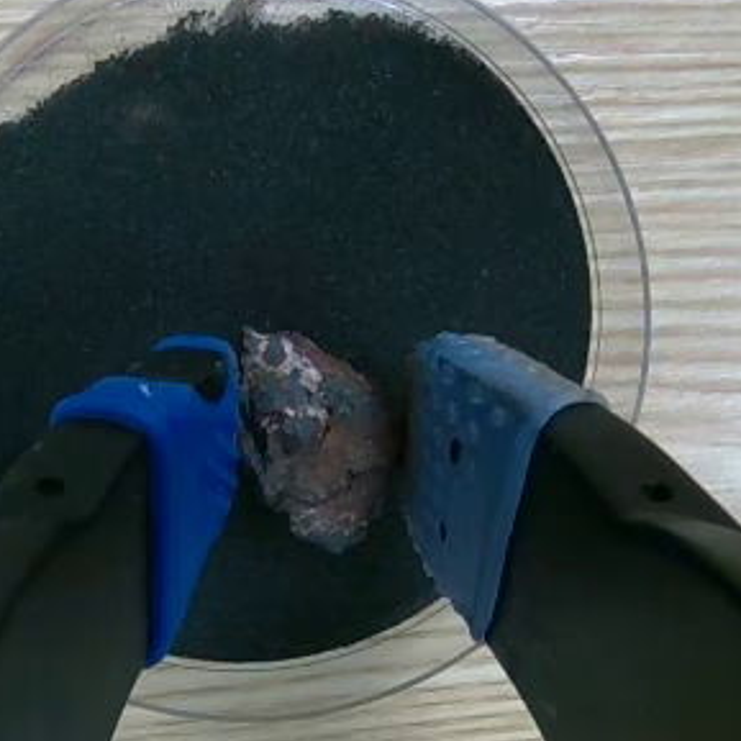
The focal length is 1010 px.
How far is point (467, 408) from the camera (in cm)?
12.5
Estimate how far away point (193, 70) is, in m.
0.117
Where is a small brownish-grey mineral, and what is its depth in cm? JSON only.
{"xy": [314, 432], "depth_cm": 13.9}
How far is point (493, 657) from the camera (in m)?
0.139
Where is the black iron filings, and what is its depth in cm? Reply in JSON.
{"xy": [255, 167], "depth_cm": 12.0}
